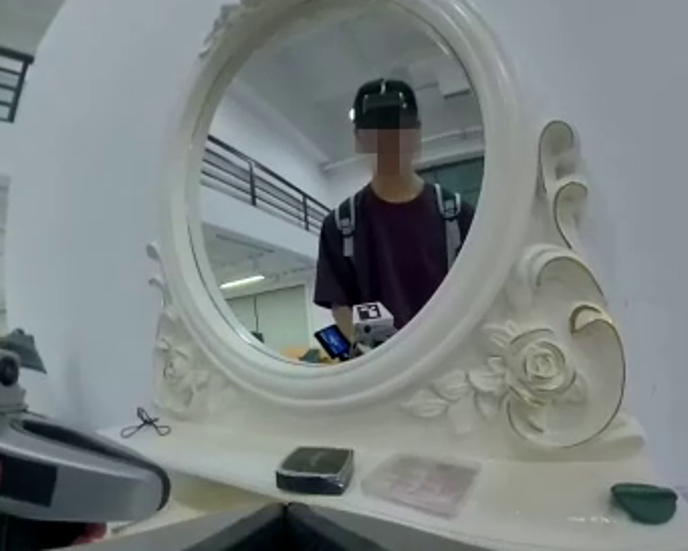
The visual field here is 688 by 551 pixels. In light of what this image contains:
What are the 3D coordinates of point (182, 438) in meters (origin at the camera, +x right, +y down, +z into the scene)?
(-0.231, 0.230, 0.355)

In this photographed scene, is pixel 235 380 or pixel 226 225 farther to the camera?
pixel 226 225

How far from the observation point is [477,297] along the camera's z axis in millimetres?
289

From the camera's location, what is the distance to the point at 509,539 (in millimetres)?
147

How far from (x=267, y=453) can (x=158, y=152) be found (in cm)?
58.3

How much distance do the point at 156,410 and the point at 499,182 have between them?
61.8 centimetres

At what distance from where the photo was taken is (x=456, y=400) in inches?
11.51

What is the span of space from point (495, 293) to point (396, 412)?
0.521ft

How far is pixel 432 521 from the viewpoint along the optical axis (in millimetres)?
177

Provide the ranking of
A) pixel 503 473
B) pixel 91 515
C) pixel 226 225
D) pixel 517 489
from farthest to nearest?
pixel 226 225 → pixel 503 473 → pixel 517 489 → pixel 91 515

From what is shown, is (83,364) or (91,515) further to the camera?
(83,364)

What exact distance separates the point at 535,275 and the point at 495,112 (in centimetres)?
17.3

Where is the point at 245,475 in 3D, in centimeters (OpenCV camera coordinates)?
(-9.6, 20.0, 25.3)

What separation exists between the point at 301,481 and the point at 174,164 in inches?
21.83

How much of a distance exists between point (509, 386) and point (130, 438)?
0.515 metres

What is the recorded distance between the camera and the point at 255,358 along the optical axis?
0.391 meters

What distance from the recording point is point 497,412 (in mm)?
273

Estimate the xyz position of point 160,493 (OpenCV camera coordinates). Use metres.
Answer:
(-0.086, 0.101, 0.103)

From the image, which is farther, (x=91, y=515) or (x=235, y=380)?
(x=235, y=380)

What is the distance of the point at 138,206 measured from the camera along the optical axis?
55.9 centimetres

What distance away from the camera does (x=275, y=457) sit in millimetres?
299

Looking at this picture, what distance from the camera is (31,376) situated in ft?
1.693

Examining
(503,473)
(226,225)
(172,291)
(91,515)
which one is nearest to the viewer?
(91,515)
